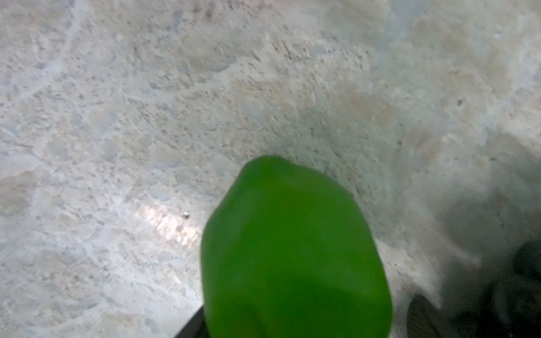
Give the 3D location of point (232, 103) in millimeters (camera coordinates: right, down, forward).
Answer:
(-13, -22, 104)

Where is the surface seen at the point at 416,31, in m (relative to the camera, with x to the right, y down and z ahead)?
(0.052, -0.046, 0.093)

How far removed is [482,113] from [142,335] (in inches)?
6.05

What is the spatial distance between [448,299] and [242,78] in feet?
0.381

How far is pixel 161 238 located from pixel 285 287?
0.068 meters

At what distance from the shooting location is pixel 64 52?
106 mm

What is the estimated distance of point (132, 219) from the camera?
0.118m

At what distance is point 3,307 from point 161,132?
0.288ft

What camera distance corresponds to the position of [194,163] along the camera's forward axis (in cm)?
11.1

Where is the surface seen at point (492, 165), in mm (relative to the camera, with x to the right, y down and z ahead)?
(86, -1, 102)

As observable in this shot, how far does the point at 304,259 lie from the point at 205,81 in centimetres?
6.6

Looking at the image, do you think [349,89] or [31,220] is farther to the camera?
[31,220]

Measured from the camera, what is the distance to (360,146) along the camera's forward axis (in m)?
0.104

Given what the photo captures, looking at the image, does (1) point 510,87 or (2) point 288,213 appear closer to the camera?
(2) point 288,213

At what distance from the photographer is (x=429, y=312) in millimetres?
80

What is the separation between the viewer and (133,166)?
0.113 metres

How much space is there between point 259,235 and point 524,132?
0.349ft

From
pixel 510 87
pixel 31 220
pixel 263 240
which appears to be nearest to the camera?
pixel 263 240

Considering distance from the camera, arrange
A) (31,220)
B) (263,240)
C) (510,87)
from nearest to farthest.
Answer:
(263,240) → (510,87) → (31,220)

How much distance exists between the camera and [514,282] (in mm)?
89

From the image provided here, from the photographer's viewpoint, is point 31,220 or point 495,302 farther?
point 31,220

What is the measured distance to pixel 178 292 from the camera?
0.408 ft

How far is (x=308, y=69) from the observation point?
0.099 meters
